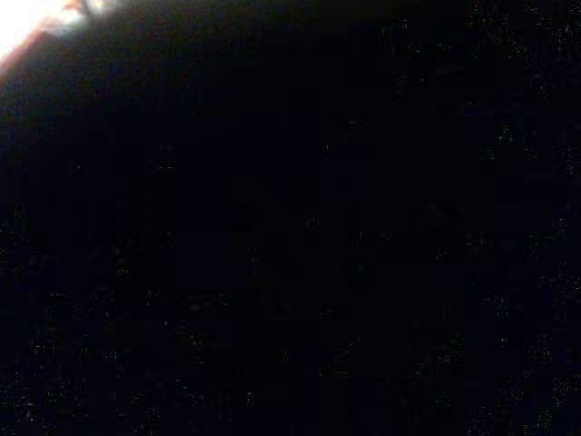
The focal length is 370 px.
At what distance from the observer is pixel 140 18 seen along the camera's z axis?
4.71 inches

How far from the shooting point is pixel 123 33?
0.396 ft
